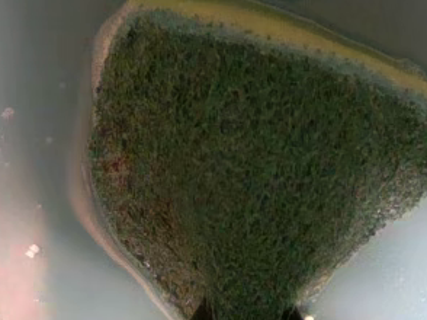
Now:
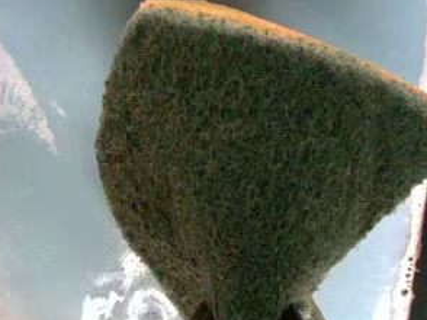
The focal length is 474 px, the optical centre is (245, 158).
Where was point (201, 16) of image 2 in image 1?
moved
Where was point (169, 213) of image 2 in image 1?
on the gripper
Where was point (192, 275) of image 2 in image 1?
on the gripper
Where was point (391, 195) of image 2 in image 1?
on the gripper
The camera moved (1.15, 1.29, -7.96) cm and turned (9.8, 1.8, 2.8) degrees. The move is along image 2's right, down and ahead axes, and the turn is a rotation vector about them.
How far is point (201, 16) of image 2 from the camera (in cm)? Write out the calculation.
Same point in image 1: it moved, so can't triangulate
Depth ≈ 8.1 cm
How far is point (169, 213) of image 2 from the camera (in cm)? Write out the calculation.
Same point in image 1: it moves with the camera, so can't triangulate
Depth ≈ 8.8 cm
